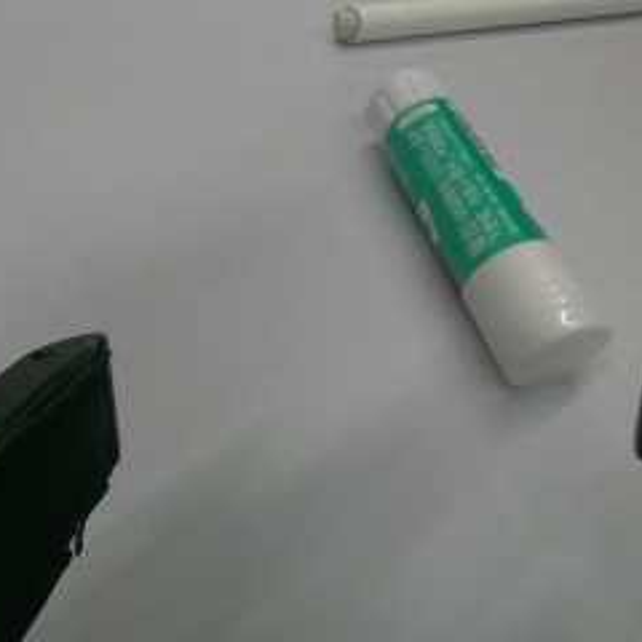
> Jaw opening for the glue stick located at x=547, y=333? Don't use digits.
Two centimetres
